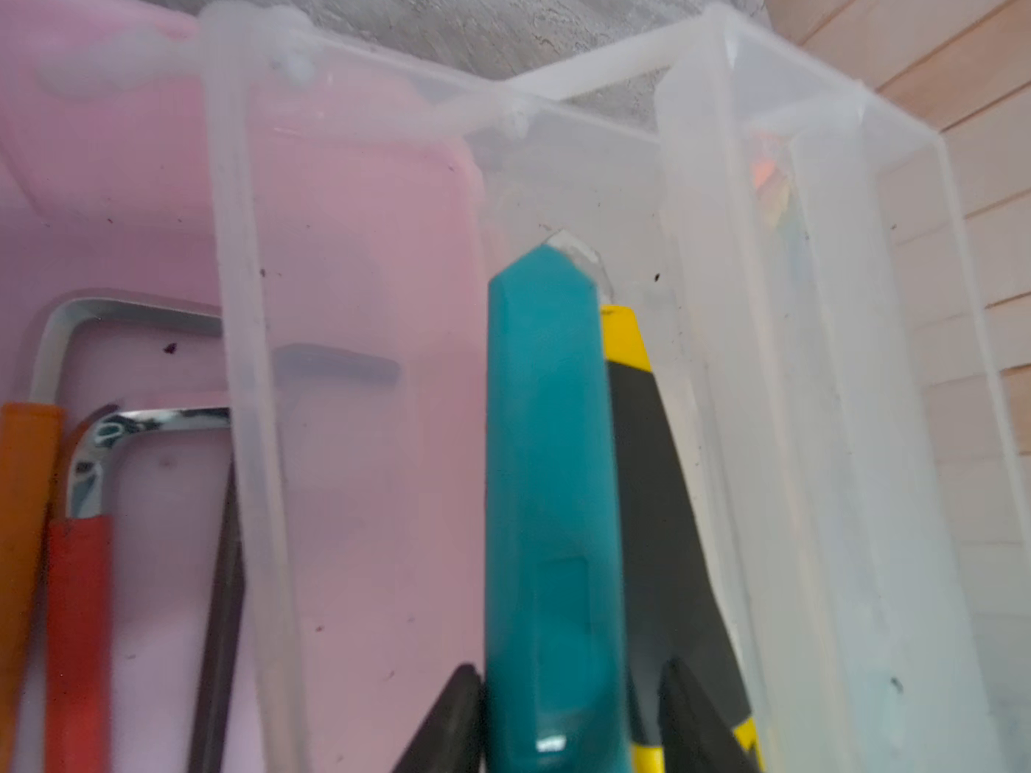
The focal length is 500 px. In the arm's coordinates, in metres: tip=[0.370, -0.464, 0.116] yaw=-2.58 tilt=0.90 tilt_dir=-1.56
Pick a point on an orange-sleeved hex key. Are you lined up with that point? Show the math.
Orange-sleeved hex key: pixel (35, 437)
Going straight down, the gripper lands at: (564, 694)
Gap right in the image ~ -0.100 m
Gap up in the image ~ 0.050 m
Image right, in the arm's axes = (cos(yaw), sin(yaw)) = (cos(-2.58), sin(-2.58)) = (-0.846, -0.533)
Image up, in the arm's axes = (-sin(yaw), cos(yaw)) = (0.533, -0.846)
Move = gap right * image right + gap up * image up = -0.100 * (-0.846, -0.533) + 0.050 * (0.533, -0.846) = (0.111, 0.011) m
Target = tip + move = (0.370, -0.464) + (0.111, 0.011) = (0.481, -0.453) m
Length of the move = sqrt(0.111**2 + 0.011**2) = 0.112 m
Lined up (within 0.02 m)? 0.112 >= 0.02, so no
